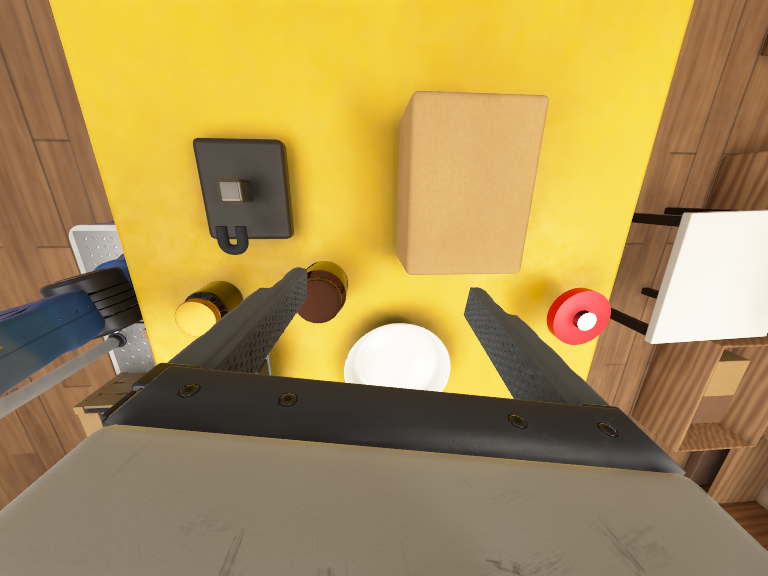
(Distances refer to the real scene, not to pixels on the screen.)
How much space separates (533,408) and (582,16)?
2.163 feet

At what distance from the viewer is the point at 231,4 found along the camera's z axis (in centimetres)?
40.7

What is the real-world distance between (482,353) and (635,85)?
1.864 feet

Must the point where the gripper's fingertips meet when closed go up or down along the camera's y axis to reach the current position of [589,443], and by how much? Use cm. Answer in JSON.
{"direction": "down", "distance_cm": 3.4}

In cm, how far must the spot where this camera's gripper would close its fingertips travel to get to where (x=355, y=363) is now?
41.9

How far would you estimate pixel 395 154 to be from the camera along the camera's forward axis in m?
0.487

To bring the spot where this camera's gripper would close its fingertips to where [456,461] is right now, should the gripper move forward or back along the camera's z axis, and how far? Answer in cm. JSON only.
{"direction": "back", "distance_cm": 15.1}

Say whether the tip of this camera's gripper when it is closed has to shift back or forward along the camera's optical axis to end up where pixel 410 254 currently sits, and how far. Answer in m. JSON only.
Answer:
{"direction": "forward", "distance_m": 0.196}

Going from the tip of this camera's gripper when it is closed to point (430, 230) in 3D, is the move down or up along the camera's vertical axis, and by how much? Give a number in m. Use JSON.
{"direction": "up", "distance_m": 0.086}

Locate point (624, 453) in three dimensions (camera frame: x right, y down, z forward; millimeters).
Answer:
(57, 39, 65)

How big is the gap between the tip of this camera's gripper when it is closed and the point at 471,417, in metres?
0.143

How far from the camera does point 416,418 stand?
0.068 m

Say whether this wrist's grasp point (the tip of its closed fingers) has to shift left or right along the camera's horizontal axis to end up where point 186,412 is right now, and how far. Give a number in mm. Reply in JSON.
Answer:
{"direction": "left", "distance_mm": 47}

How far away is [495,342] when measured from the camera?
155 millimetres

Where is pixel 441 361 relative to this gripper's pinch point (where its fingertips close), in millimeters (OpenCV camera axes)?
(120, 154, 382)

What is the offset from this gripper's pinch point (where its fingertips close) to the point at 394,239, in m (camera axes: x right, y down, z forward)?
(0.018, -0.098, 0.326)

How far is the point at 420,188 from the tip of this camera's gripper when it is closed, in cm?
22.2

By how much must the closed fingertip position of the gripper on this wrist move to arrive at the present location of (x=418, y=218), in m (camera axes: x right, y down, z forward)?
(0.046, -0.101, 0.179)

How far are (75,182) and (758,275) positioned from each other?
8.291 feet

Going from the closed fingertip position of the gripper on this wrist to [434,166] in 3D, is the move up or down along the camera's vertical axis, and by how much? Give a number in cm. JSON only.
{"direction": "up", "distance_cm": 16.6}
